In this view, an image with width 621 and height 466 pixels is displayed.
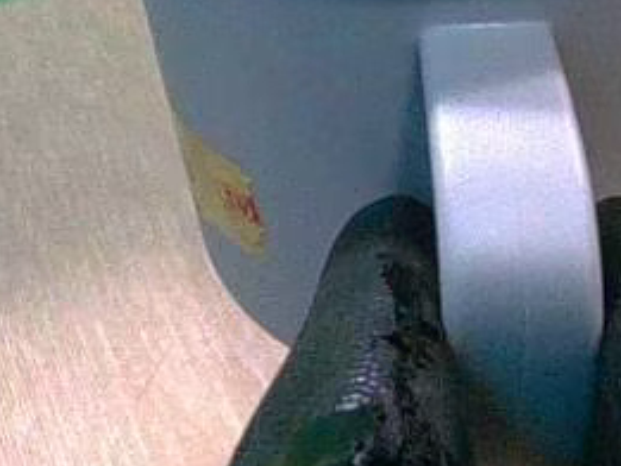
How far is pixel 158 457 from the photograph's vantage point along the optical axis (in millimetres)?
273

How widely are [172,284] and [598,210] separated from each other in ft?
0.806

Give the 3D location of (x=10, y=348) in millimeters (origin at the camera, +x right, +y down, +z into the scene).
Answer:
(-90, 35, 312)

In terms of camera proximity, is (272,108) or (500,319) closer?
(500,319)

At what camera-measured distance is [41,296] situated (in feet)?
1.082

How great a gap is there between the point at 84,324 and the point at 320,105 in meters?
0.233

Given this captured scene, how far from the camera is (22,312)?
0.324 m

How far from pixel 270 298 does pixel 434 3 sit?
0.063m

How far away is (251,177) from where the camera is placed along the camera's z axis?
11.8 cm

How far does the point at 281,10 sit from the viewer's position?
0.091 metres

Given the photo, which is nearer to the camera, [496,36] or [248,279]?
[496,36]

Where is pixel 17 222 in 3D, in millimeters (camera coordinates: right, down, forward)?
(-104, -4, 363)

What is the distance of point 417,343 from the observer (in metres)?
0.072

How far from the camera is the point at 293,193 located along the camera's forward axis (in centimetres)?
11.3

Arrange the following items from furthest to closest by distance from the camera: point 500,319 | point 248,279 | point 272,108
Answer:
point 248,279
point 272,108
point 500,319

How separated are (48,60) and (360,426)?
0.414 metres

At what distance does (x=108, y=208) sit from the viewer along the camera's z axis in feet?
1.189

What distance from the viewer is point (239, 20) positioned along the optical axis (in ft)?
0.315

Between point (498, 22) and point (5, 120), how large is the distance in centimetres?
36.4

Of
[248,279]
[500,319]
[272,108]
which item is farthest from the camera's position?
[248,279]

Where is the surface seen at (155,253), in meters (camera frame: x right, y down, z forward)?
(-0.051, 0.007, 0.339)
